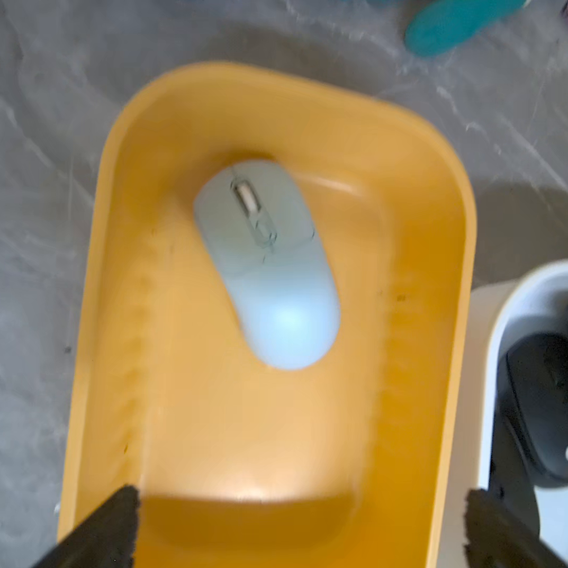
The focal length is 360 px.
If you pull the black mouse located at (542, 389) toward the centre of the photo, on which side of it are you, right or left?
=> left
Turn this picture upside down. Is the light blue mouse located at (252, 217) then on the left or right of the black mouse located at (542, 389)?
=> right
